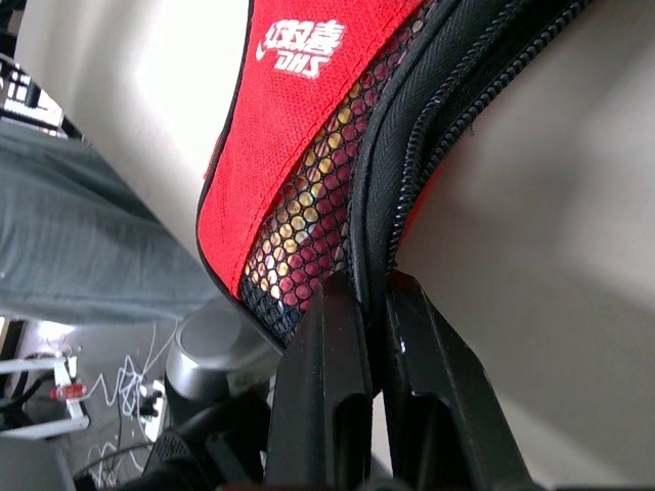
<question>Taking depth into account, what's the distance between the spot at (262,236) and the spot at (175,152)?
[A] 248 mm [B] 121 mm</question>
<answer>B</answer>
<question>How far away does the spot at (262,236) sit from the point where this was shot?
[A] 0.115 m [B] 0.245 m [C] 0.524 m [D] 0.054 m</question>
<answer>A</answer>
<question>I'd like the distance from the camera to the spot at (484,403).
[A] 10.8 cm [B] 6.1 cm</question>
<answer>B</answer>
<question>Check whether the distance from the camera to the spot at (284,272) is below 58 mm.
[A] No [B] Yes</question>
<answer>A</answer>
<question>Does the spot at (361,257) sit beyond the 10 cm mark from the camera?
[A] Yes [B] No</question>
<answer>B</answer>
